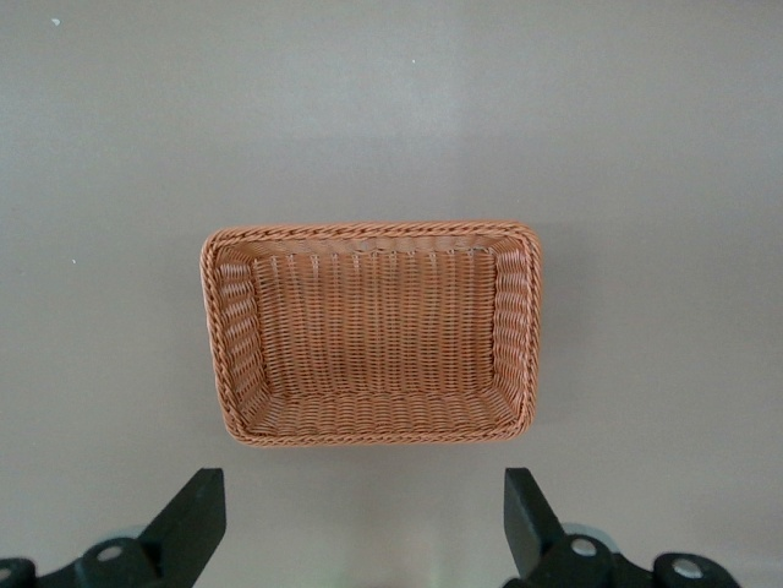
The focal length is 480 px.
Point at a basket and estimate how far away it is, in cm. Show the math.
Position in the image: (368, 331)
Edge pixels: (211, 337), (538, 329)
Span in the image = √((538 - 211)² + (337 - 329)²) = 327 px
Actual span ≈ 33.9 cm
Distance = focal length · actual span / span in the image = 480 · 33.9 / 327 = 49.8 cm
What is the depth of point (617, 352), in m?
0.564
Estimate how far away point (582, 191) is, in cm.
51.8
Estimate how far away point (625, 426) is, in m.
0.587
